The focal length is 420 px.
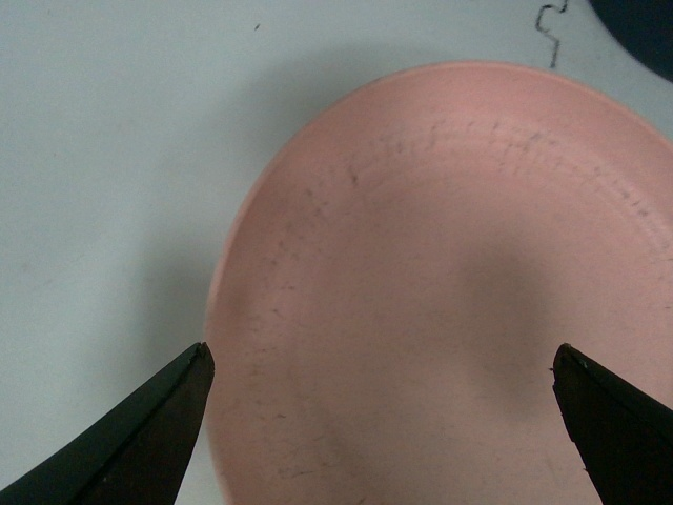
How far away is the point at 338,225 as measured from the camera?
6.65 inches

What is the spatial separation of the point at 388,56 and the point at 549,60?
8.9 centimetres

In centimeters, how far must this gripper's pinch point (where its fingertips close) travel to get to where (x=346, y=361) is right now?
6.2

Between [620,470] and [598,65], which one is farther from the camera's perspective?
[598,65]

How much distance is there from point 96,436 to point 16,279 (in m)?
0.118

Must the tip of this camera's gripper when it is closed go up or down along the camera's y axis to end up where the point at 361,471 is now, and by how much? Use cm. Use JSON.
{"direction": "down", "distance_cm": 5.6}

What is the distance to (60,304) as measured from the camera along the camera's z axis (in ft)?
0.508

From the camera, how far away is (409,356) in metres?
0.167

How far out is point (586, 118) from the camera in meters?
0.184

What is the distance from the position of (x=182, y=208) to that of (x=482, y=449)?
0.502ft

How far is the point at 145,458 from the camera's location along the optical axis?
0.239 feet

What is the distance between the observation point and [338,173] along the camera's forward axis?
167 mm

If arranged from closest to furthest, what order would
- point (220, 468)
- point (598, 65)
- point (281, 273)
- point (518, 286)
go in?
point (220, 468) < point (281, 273) < point (518, 286) < point (598, 65)

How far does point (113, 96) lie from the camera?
175mm

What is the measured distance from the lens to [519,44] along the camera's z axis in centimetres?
21.7

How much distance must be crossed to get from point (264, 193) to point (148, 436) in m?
0.090

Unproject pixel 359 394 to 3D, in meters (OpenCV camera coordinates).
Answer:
(0.009, 0.051, 0.159)

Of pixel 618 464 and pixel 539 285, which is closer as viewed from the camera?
pixel 618 464

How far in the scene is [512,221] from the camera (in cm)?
18.9

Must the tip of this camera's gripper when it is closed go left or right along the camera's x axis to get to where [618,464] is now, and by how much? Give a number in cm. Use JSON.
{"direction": "right", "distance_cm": 4.5}

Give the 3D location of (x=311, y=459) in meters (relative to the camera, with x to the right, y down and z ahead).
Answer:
(-0.009, 0.071, 0.148)

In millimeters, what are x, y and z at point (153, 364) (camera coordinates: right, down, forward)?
(-68, 39, 155)

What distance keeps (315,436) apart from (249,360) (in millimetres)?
37

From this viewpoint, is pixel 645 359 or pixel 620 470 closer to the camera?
pixel 620 470

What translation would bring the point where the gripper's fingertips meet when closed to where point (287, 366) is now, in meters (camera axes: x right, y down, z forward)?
(-0.027, 0.018, 0.050)

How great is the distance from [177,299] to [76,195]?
0.058 meters

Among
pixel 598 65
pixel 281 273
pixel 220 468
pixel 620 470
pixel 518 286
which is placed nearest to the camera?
pixel 620 470
